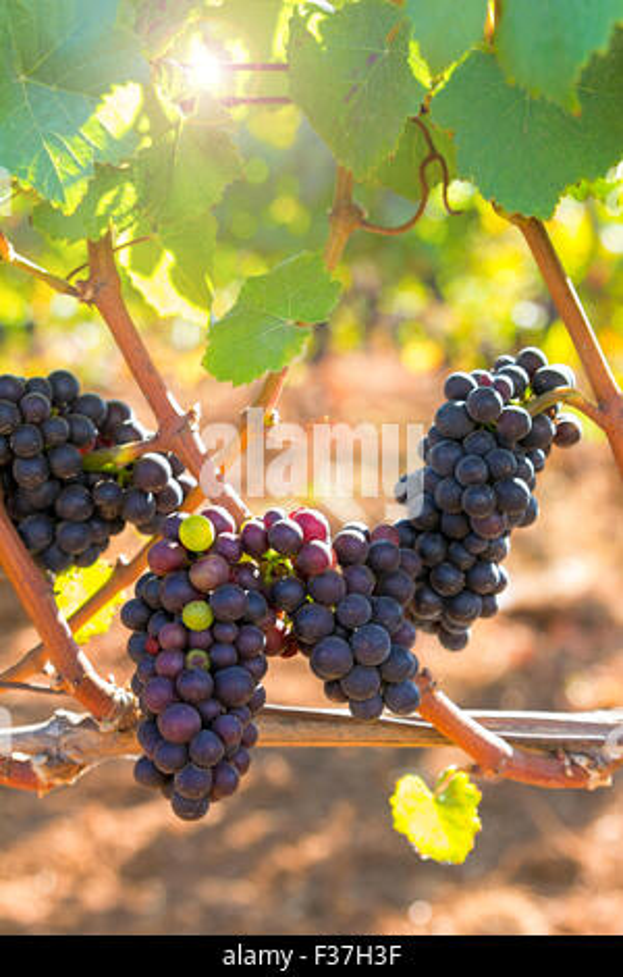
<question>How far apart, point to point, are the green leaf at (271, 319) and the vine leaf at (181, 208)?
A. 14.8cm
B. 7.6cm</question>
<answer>B.</answer>
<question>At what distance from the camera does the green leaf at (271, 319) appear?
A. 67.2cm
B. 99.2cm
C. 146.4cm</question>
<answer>A.</answer>
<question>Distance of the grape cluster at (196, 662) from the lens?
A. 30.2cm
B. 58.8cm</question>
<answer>B.</answer>
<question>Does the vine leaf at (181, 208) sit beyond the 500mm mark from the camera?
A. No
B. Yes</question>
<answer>B.</answer>
